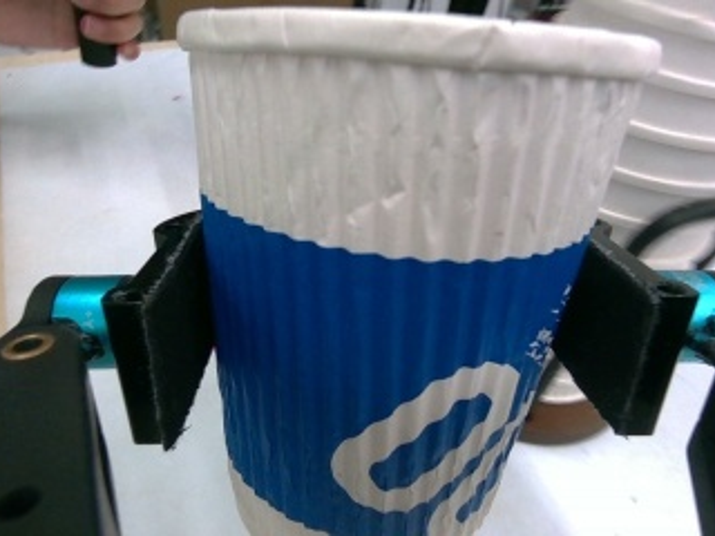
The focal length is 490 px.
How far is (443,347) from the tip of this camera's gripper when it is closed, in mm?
44

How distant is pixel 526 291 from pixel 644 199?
0.11m

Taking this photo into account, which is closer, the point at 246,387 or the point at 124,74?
the point at 246,387

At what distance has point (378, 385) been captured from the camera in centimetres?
7.1

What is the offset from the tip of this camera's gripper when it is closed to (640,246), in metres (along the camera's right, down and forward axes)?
(0.080, -0.013, 0.035)

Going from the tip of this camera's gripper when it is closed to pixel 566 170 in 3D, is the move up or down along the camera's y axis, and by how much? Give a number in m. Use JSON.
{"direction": "up", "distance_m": 0.019}

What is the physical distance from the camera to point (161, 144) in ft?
1.24

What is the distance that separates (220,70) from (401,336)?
0.04 meters

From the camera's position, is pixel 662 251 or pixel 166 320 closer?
pixel 166 320

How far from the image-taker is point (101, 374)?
0.22 meters

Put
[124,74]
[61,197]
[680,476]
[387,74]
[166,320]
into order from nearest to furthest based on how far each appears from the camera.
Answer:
[387,74] → [166,320] → [680,476] → [61,197] → [124,74]

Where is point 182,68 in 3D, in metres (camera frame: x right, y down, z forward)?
(-0.182, -0.207, 0.493)

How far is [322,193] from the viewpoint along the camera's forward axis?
60 mm

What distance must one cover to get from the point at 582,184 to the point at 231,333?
2.29 inches

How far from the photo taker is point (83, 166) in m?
0.35

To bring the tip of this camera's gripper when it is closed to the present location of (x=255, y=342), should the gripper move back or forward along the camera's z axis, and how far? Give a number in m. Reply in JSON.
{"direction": "back", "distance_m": 0.036}

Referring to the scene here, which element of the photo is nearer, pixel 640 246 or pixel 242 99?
pixel 242 99

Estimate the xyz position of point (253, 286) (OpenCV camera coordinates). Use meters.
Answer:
(-0.016, 0.003, 0.072)

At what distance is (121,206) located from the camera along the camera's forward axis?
1.035ft

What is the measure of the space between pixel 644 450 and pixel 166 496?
20.9 cm

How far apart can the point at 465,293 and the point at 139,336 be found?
4.7 centimetres

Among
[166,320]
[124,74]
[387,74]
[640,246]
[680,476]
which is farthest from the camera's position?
[124,74]

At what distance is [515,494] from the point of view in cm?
20.3

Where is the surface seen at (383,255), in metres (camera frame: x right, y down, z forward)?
(0.003, -0.002, 0.062)

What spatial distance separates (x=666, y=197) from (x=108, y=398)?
230 mm

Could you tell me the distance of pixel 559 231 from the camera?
0.225 ft

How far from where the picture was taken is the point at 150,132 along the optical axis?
391 millimetres
